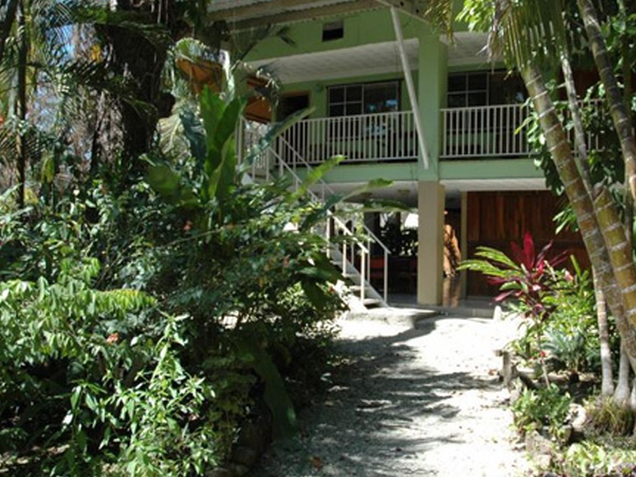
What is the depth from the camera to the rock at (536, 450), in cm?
512.9
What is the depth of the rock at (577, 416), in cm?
569.1
